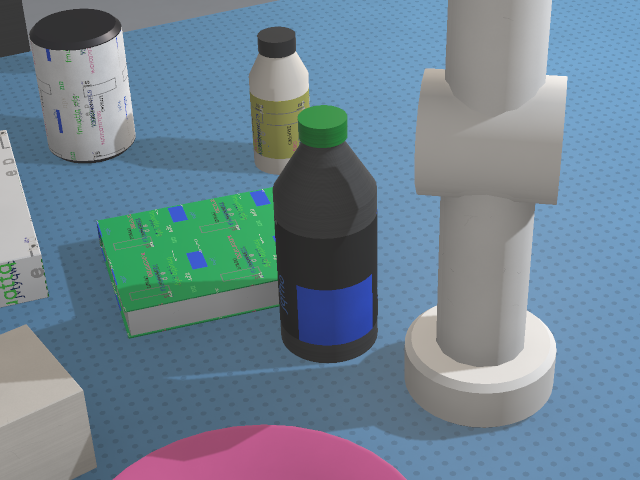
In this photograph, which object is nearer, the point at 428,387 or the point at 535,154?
the point at 535,154

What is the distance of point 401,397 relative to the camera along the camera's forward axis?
0.783 metres

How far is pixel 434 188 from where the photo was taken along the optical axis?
26.92 inches

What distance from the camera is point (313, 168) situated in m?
0.748

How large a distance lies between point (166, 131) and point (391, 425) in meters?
0.419

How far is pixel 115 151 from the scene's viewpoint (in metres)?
1.037

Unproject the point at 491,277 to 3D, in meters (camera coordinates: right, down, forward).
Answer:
(0.099, 0.022, 0.714)

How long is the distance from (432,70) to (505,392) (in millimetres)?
198

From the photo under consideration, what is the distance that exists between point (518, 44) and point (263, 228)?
315mm

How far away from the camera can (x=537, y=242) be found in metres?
0.921

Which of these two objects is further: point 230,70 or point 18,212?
point 230,70

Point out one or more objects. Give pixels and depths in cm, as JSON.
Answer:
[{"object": "can", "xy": [83, 85], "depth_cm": 99.3}]

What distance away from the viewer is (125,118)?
103.4cm

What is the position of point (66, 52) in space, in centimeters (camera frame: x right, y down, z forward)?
(-19.9, -14.7, 97.6)

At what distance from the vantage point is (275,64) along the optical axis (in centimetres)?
96.6

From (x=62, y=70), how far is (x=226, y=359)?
1.002 ft

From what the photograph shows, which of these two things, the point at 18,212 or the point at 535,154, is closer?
the point at 535,154

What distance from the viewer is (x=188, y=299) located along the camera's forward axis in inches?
33.08
